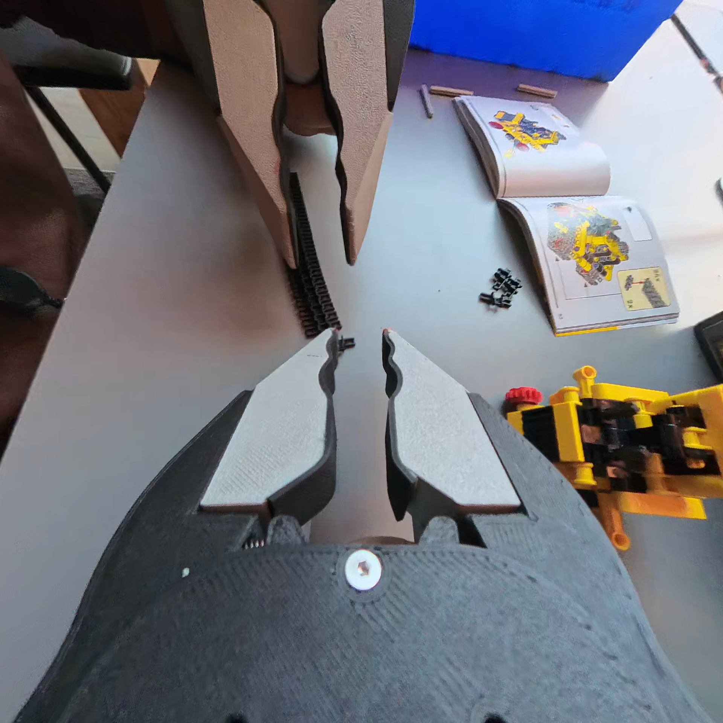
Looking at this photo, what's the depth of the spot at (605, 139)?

In this image, the depth of the spot at (605, 139) is roughly 28.6cm.

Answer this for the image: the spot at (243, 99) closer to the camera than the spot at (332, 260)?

yep

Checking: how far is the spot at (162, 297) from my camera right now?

The range from the camera to the spot at (162, 297) is 17.1cm.

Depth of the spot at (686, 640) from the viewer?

The image puts the spot at (686, 640) at a depth of 14.2cm.

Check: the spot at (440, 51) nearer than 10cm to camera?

nope

